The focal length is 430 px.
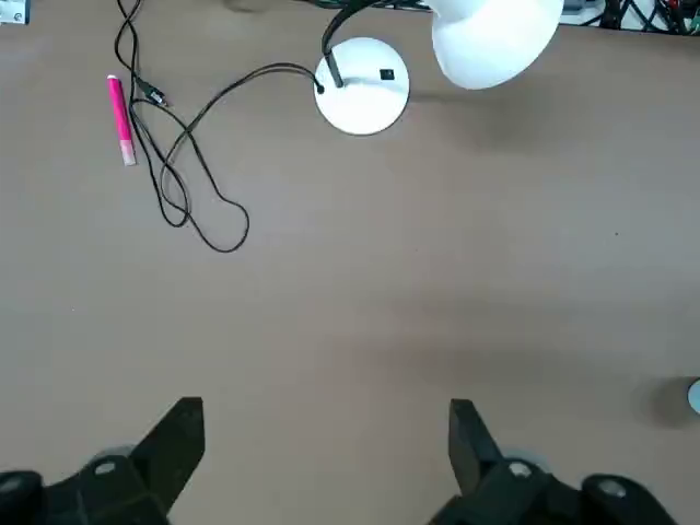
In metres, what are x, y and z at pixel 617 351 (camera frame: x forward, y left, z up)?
(0.640, -0.404, -0.126)

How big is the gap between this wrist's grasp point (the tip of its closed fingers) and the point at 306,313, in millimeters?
498

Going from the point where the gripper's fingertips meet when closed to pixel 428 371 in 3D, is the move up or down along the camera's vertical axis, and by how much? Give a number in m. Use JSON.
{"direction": "down", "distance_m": 0.106}

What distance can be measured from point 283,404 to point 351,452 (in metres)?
0.129

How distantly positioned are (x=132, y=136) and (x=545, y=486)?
715 millimetres

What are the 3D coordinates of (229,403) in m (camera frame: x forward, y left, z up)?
(0.659, 0.191, -0.210)

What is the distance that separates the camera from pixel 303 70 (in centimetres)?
63.4

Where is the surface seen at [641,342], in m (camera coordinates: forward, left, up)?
(0.639, -0.440, -0.113)

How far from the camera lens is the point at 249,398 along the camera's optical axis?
2.158ft

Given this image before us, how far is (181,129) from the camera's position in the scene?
0.643m

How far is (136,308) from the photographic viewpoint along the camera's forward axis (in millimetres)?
657

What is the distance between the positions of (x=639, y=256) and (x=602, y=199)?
4.05 inches

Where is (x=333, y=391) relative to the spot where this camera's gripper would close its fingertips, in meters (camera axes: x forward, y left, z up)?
(0.498, 0.021, -0.138)

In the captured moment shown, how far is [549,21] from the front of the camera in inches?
13.48

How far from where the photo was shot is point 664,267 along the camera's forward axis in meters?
0.633

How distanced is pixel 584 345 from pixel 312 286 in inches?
16.68

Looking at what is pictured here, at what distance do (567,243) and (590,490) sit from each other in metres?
0.614

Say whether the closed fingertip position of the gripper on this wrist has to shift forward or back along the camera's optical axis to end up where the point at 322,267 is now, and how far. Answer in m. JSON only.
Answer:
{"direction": "forward", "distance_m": 0.490}

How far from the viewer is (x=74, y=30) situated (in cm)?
64.1

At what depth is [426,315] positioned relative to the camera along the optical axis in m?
0.645

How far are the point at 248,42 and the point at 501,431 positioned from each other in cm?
70.7

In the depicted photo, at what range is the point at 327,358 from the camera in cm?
65.2
